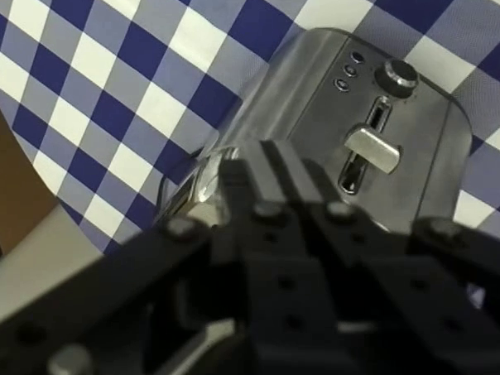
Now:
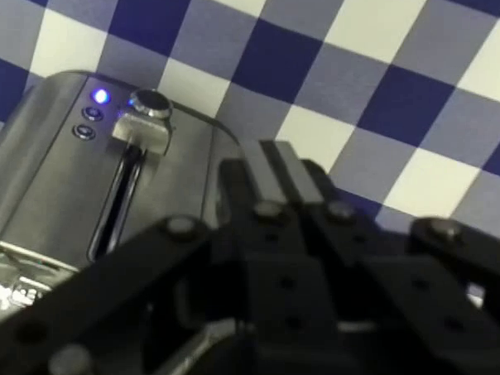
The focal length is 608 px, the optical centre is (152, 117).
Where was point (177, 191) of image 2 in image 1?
[410, 150]
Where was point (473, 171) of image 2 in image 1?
out of view
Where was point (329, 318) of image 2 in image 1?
on the gripper
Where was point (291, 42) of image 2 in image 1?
out of view
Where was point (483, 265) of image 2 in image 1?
on the gripper
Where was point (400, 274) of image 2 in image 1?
on the gripper
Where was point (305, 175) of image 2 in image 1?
on the gripper
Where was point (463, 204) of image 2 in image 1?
out of view
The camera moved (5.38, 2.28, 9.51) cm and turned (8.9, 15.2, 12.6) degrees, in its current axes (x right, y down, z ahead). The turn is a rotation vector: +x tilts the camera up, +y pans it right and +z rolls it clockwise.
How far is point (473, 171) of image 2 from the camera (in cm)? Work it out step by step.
In image 1: out of view, so can't triangulate
Depth by eye ≈ 38.3 cm
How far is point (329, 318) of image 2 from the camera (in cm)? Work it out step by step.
In image 1: it moves with the camera, so can't triangulate
Depth by eye ≈ 9.0 cm
